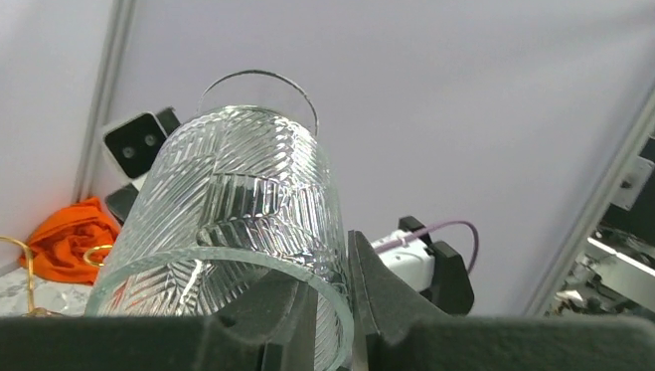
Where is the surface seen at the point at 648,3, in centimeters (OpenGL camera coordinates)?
(56.9, 32.3, -72.8)

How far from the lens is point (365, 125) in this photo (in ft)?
2.85

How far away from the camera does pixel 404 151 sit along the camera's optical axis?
865 mm

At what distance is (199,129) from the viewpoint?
140mm

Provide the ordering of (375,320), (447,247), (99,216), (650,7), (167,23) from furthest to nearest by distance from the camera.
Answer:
(99,216) > (167,23) > (650,7) > (447,247) > (375,320)

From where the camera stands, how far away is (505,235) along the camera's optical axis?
2.838ft

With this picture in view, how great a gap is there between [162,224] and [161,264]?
1.2cm

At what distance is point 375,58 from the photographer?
2.740 feet

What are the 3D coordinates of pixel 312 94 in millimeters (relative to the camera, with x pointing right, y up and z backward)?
(-30, 185, -875)

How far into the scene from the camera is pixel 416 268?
483 millimetres

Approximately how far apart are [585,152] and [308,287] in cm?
86.7

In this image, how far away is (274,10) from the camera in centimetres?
85.1

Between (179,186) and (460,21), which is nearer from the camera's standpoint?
(179,186)

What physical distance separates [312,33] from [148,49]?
36.2 centimetres

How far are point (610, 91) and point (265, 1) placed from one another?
2.238 ft

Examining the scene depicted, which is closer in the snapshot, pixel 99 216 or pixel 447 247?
pixel 447 247

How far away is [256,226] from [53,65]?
0.88 m

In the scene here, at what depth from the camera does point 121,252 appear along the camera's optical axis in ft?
0.36

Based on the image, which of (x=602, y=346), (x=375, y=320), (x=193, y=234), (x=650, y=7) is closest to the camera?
(x=602, y=346)

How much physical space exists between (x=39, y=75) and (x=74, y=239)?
36.5 centimetres

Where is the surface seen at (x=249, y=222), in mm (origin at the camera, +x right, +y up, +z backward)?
(-19, -9, -108)

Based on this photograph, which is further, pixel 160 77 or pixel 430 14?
pixel 160 77

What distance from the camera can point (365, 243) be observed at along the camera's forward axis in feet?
0.41
